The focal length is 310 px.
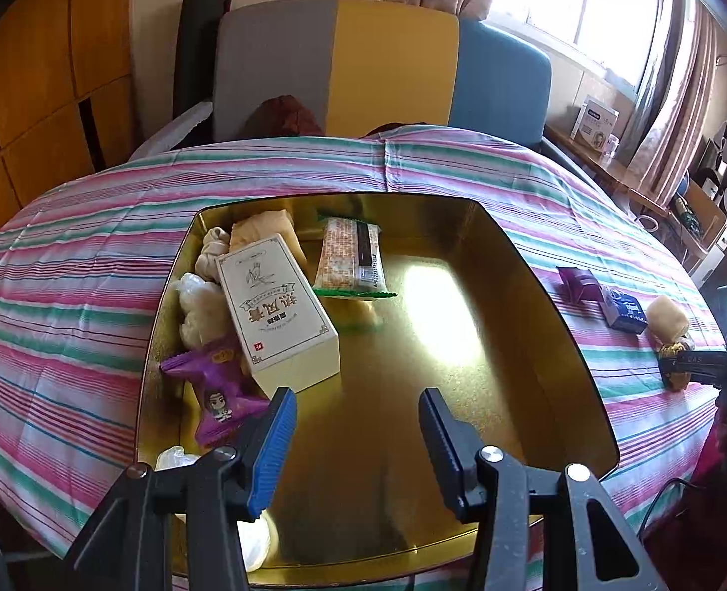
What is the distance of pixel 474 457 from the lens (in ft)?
0.24

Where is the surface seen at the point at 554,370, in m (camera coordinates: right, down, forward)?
(0.146, 0.055, 0.196)

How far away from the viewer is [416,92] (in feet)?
2.58

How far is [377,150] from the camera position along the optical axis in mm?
453

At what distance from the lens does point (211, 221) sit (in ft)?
0.83

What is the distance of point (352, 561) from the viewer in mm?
126

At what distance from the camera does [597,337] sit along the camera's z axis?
270 mm

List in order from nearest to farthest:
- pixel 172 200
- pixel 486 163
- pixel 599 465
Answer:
pixel 599 465, pixel 172 200, pixel 486 163

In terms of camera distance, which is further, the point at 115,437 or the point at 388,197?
the point at 388,197

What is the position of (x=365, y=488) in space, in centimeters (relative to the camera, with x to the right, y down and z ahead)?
(0.2, 11.6, 15.8)

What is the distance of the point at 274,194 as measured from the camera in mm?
352

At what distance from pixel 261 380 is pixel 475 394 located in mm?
151

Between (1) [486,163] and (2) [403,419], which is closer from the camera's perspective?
(2) [403,419]

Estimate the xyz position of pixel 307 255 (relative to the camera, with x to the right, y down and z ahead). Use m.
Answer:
(-0.052, -0.038, 0.282)

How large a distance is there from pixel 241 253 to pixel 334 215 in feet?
0.37

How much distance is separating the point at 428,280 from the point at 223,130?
918 millimetres

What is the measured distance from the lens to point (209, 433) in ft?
0.49

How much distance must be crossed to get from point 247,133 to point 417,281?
85.6 centimetres

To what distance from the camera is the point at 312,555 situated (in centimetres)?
12.6

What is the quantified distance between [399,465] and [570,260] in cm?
36.7

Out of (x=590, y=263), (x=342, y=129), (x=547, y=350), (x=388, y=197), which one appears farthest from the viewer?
(x=342, y=129)

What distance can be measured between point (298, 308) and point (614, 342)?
350mm

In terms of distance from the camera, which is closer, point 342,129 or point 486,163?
point 486,163
